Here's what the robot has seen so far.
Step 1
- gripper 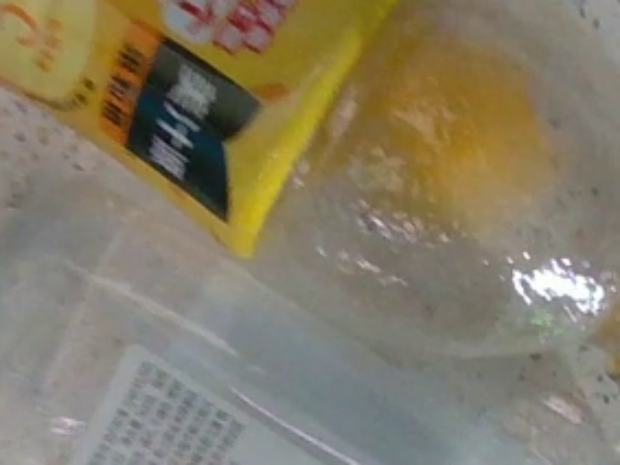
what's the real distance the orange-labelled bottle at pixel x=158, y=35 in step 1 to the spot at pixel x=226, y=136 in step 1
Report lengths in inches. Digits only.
0.7

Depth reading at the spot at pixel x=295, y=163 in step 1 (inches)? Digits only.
4.8

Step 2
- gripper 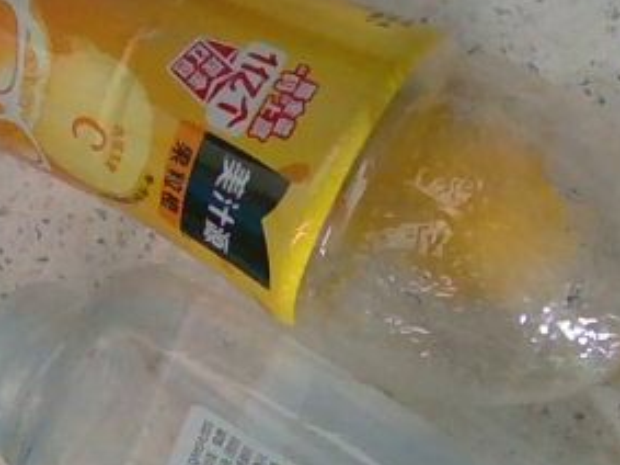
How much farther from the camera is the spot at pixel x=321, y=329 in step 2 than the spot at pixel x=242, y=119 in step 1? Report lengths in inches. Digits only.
1.4

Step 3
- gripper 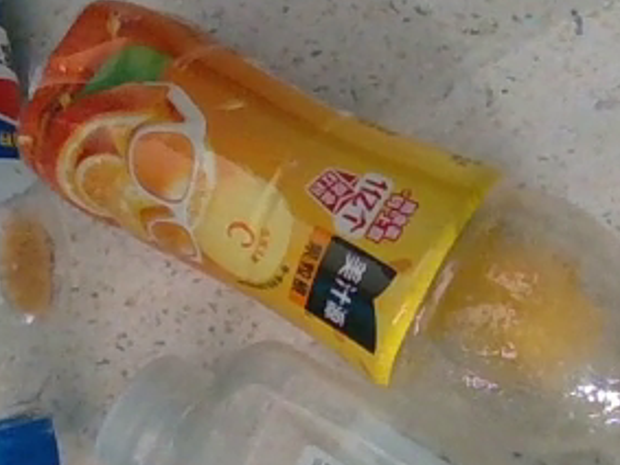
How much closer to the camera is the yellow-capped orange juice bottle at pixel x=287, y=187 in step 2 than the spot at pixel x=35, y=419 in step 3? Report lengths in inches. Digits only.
4.6

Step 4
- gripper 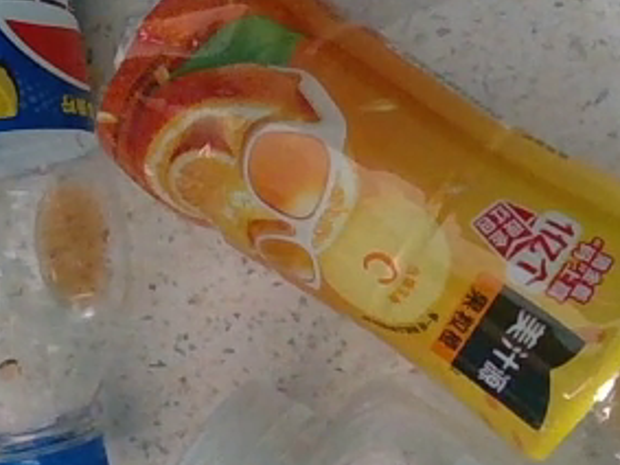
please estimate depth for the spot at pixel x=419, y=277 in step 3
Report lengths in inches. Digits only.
7.6

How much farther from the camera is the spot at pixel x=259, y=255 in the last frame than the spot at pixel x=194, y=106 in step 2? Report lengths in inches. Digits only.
1.8

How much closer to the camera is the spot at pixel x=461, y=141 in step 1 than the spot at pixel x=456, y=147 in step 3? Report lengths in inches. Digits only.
5.2

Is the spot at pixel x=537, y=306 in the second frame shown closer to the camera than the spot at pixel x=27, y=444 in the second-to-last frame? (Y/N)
Y

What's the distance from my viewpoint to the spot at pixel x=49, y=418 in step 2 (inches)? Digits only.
6.9

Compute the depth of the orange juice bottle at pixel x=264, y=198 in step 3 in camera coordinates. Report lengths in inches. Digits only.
8.3

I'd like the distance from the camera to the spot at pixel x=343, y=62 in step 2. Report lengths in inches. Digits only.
5.7

